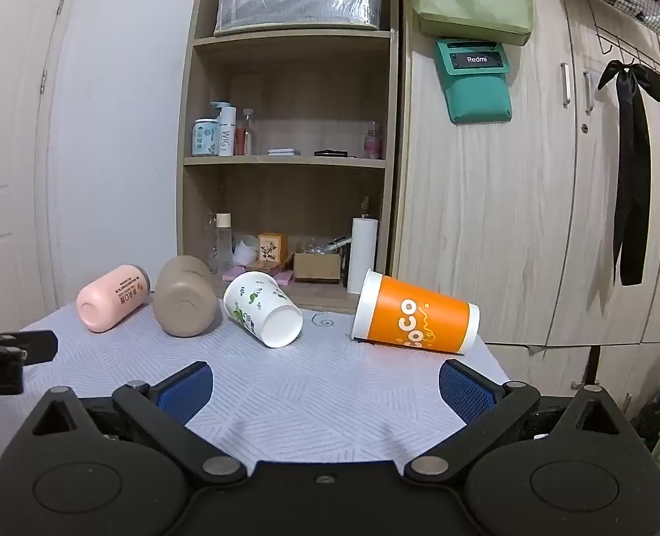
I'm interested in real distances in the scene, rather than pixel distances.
the spot at pixel (206, 280) / the spot at pixel (450, 104) distance	21.6 in
less depth (the spot at pixel (52, 164) vs the spot at pixel (291, 41))	the spot at pixel (291, 41)
deeper object, the spot at pixel (450, 104) vs the spot at pixel (206, 280)	the spot at pixel (450, 104)
est. distance the spot at pixel (291, 41) to the spot at pixel (127, 371)	30.2 in
the spot at pixel (512, 171) z-depth	24.8 in
the spot at pixel (492, 150) depth from viewpoint	24.6 in
the spot at pixel (127, 371) distance from viewpoint	11.5 in
